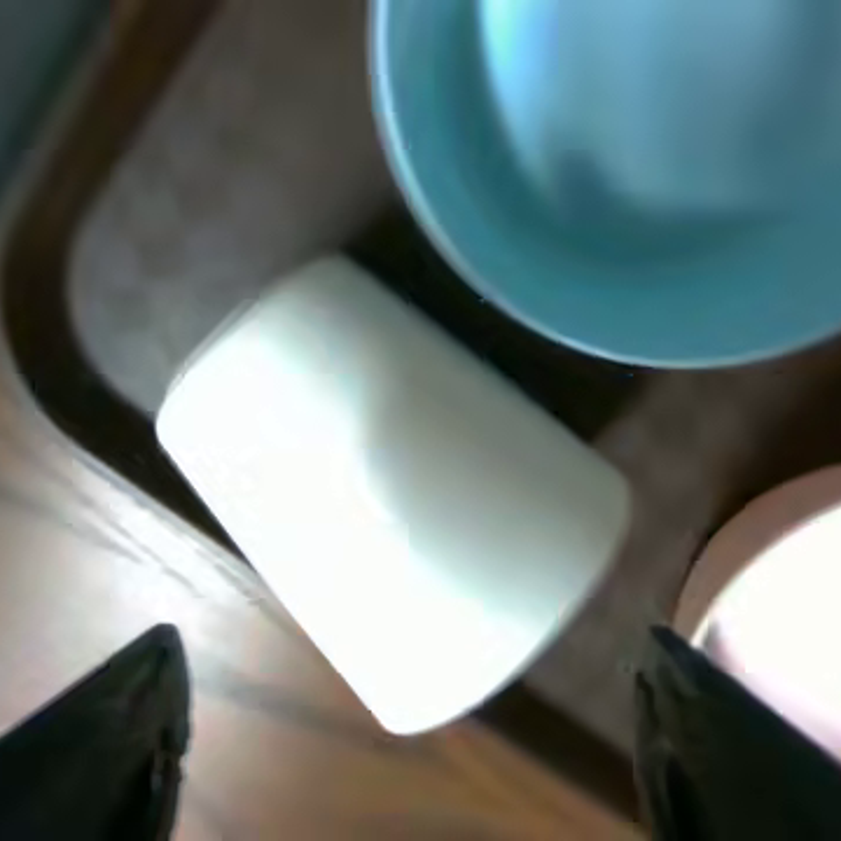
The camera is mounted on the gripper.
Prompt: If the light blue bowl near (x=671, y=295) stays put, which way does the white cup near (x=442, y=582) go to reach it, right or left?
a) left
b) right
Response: b

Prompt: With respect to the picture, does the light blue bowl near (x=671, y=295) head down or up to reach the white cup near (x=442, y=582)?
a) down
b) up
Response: a

